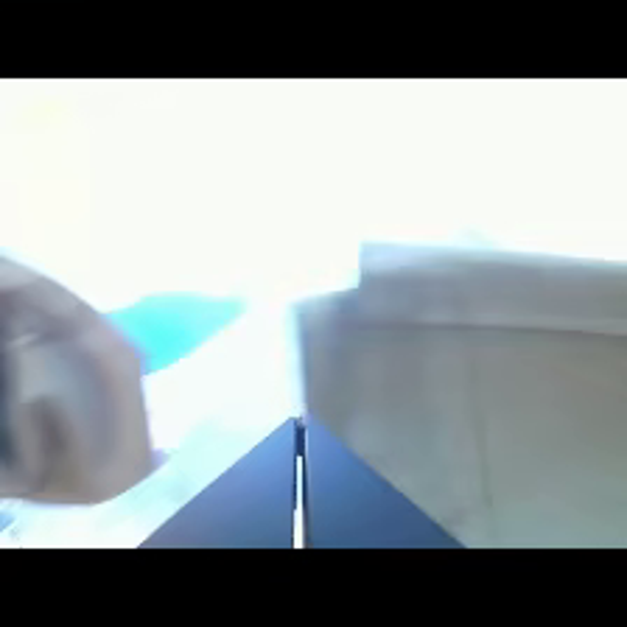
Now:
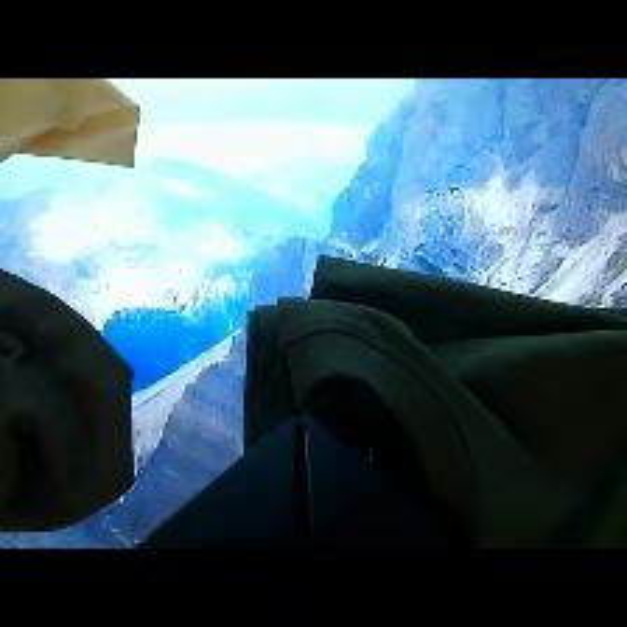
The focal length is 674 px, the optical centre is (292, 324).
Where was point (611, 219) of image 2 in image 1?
out of view
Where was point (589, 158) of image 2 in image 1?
out of view
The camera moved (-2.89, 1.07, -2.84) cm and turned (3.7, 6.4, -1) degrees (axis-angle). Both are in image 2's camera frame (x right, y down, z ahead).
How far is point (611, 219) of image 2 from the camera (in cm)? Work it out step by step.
In image 1: out of view, so can't triangulate
Depth ≈ 36.3 cm
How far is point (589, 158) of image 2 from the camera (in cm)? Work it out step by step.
In image 1: out of view, so can't triangulate
Depth ≈ 36.3 cm
